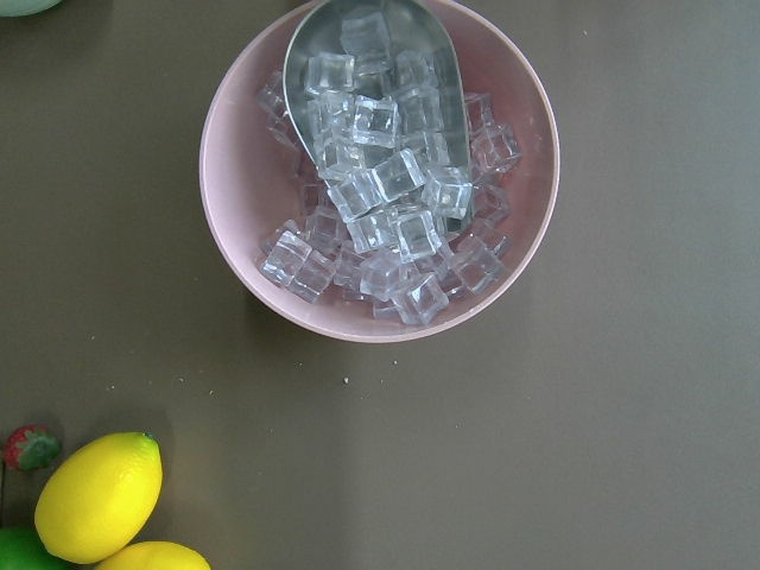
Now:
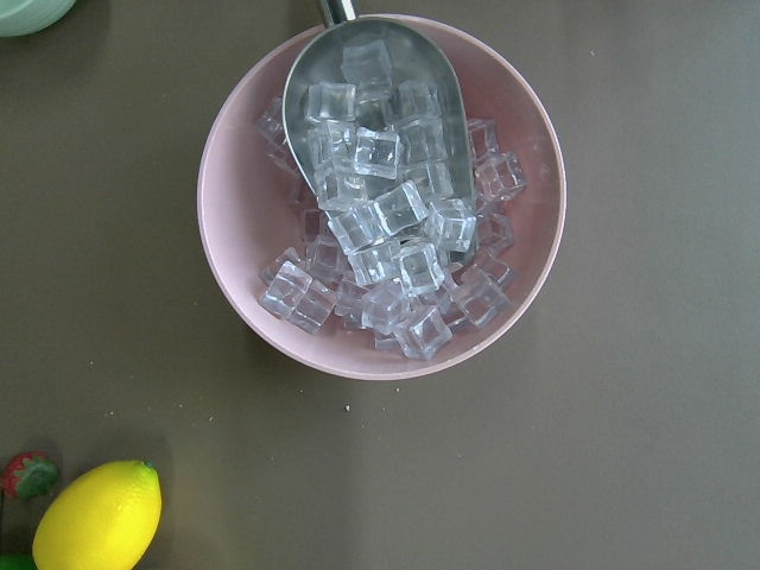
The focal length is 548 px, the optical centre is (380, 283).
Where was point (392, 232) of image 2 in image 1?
[390, 198]
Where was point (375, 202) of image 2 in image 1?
[374, 170]
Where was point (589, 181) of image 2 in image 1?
[582, 157]
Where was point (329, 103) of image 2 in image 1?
[328, 74]
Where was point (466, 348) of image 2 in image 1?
[462, 312]
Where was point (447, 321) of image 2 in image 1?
[444, 289]
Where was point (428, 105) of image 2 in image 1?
[425, 75]
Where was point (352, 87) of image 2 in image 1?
[350, 58]
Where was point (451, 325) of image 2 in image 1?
[449, 294]
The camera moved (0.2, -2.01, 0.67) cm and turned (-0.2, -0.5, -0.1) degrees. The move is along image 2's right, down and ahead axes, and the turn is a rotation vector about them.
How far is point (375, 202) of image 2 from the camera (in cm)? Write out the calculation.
Match in image 1: (374, 170)
Lens distortion: small
Without the rotation = (374, 170) rotated by (0.2, 0.5, 0.1) degrees = (379, 168)
Disparity in y = 168 − 202 = -34 px
Pixels from centre = 168 − 283 = -115 px
Depth = (focal length × move down − pixels from centre × move ahead) ÷ disparity = (548 × (-2.01) − (-115) × 0.67) ÷ (-34) = (-1101.48 − (-77.05)) ÷ (-34) = -1024.43 ÷ (-34) = 30.1 cm
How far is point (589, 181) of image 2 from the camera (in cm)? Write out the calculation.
Match in image 1: (582, 157)
Lens distortion: small
Without the rotation = (582, 157) rotated by (0.2, 0.5, 0.1) degrees = (588, 155)
Disparity in y = 155 − 181 = -26 px
Pixels from centre = 155 − 283 = -128 px
Depth = (focal length × move down − pixels from centre × move ahead) ÷ disparity = (548 × (-2.01) − (-128) × 0.67) ÷ (-26) = (-1101.48 − (-85.76)) ÷ (-26) = -1015.72 ÷ (-26) = 39.1 cm
